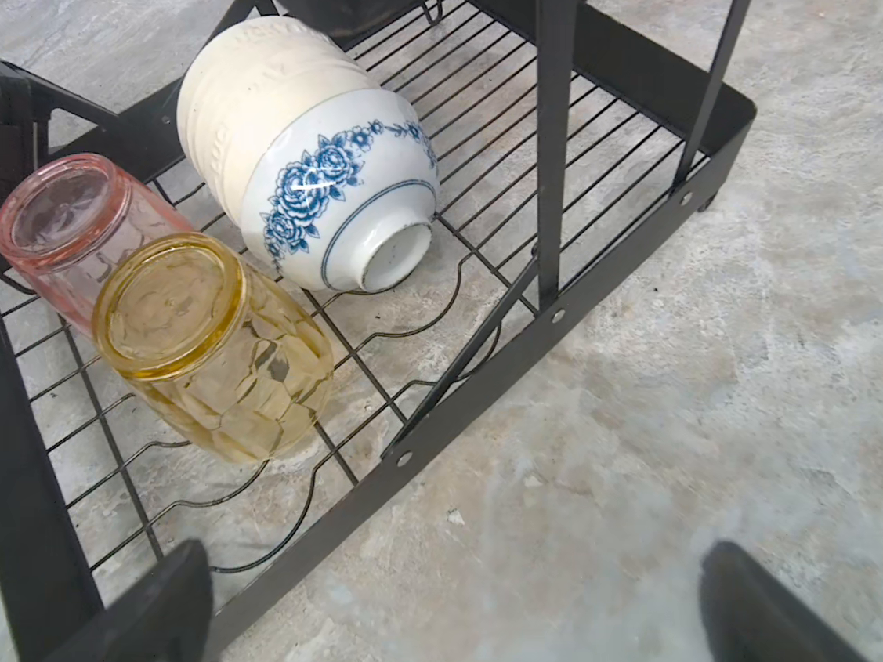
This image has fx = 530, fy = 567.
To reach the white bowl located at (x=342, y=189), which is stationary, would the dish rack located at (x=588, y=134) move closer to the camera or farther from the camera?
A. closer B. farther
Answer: A. closer
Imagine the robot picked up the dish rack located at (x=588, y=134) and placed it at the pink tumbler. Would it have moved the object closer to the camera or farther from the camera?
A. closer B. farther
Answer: A. closer
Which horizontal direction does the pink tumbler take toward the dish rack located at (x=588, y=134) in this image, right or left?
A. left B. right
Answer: B. right
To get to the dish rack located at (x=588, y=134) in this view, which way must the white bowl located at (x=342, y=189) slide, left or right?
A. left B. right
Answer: B. right
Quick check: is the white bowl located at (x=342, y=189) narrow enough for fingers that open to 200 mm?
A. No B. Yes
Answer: B. Yes
